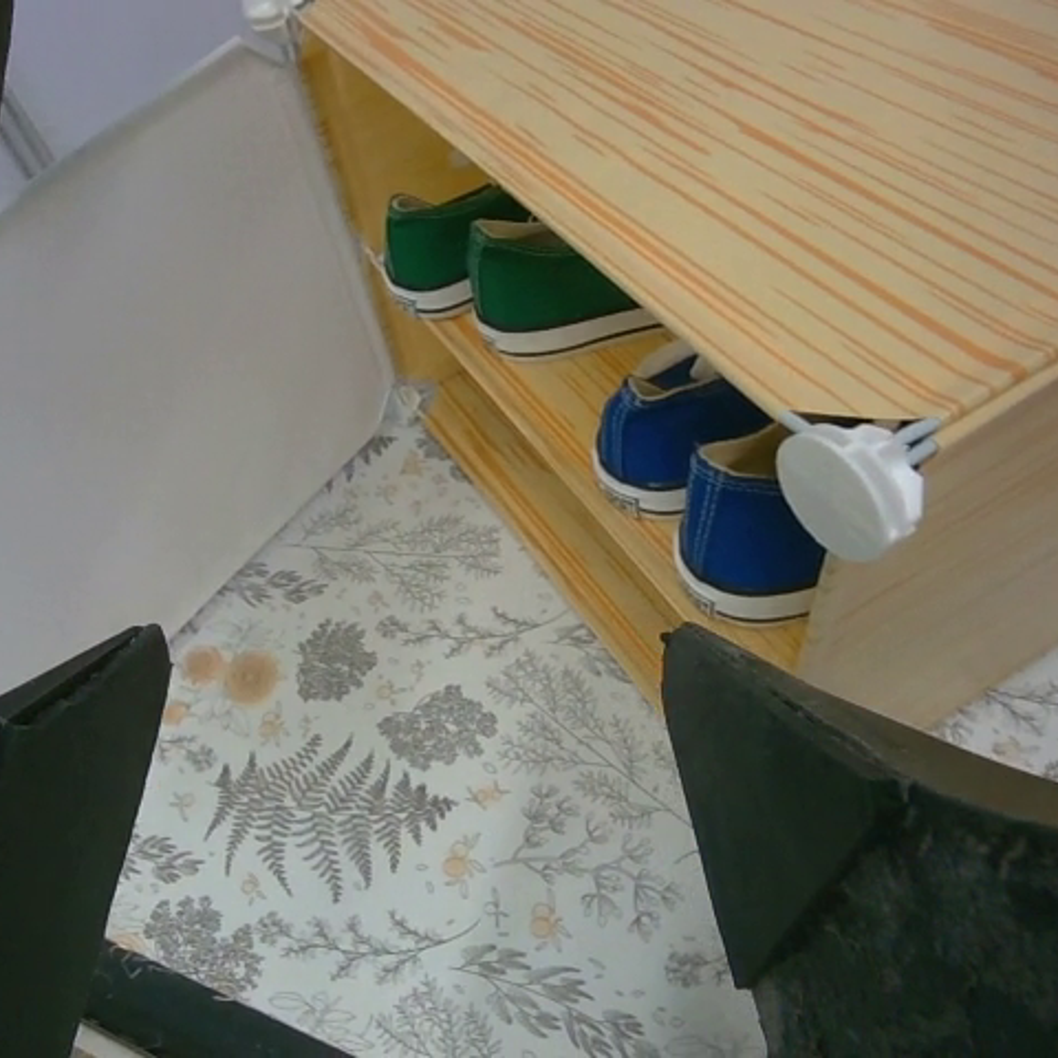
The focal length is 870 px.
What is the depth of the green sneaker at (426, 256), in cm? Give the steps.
Real size ~ 7.4 cm
Edge pixels: (398, 301), (468, 192)
Size in pixels = sqrt((468 - 398)**2 + (301 - 192)**2) = 130 px
Distance = focal length * real size / size in pixels = 870 * 7.4 / 130 = 49.5 cm
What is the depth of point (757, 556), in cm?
34.1
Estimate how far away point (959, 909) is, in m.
0.067
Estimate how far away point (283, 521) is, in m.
0.656
